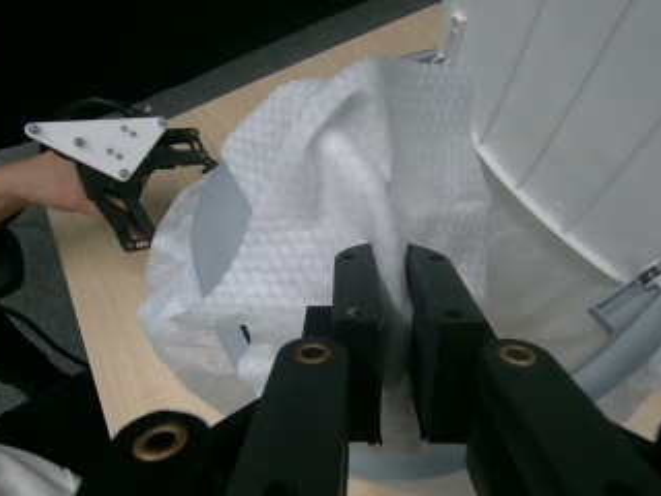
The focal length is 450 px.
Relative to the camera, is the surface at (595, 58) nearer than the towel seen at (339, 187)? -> No.
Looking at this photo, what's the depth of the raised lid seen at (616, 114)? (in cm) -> About 16.7 centimetres.
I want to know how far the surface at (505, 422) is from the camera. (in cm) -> About 6.0 centimetres.
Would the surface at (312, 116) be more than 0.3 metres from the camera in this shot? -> No.
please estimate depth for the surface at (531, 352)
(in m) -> About 0.069 metres.
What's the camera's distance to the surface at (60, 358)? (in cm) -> About 114.0 centimetres.
